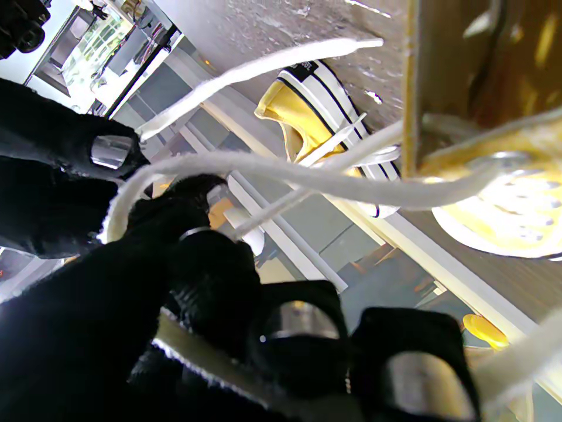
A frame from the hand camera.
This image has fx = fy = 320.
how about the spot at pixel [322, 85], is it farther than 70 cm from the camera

no

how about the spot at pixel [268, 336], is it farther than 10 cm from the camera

no

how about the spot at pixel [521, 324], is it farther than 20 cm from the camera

yes

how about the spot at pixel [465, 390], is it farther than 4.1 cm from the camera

yes

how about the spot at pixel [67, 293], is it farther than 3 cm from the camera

yes

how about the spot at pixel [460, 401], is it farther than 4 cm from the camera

yes

